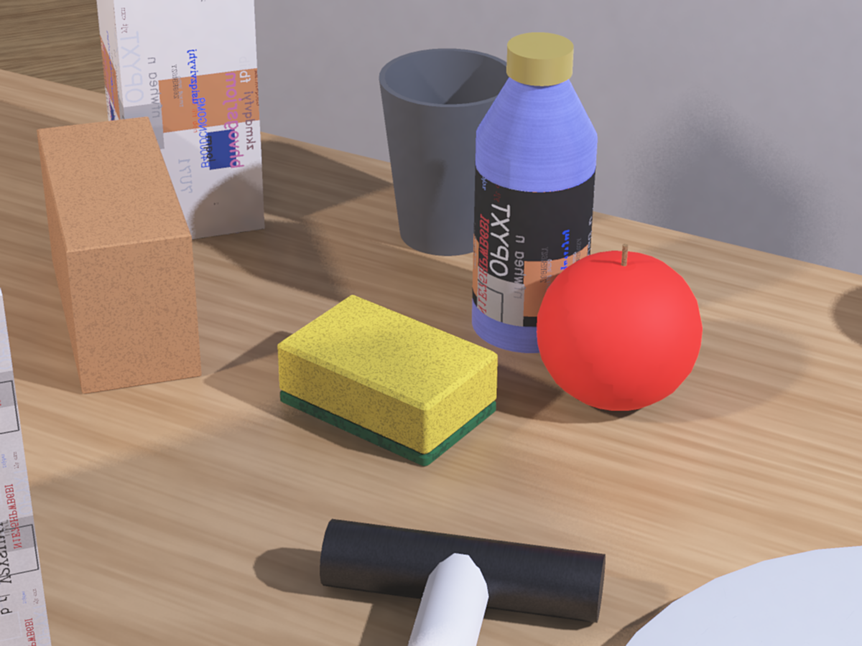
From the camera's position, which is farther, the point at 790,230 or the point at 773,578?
the point at 790,230

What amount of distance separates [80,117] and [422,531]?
469mm

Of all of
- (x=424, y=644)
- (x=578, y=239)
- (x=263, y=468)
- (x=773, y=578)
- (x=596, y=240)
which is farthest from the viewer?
(x=596, y=240)

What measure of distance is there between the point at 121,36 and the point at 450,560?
1.112ft

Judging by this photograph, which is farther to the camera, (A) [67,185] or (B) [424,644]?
(A) [67,185]

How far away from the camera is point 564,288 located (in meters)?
0.81

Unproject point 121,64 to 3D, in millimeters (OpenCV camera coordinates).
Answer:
(-153, -128, 901)

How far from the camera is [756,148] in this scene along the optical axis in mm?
1270

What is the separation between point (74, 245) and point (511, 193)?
0.651 ft

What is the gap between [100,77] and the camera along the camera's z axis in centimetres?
223.5

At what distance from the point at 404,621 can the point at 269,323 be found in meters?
0.23

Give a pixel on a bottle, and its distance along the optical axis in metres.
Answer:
(530, 190), 0.829 metres

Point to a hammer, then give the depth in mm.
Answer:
[460,577], 698 mm

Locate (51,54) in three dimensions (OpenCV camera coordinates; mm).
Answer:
(-478, -338, 2291)

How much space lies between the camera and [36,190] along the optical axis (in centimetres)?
101.1

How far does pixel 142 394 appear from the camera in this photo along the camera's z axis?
2.770 feet

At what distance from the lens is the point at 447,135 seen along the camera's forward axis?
90.6cm

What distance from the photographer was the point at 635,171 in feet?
4.34

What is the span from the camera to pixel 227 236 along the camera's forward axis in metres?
0.97
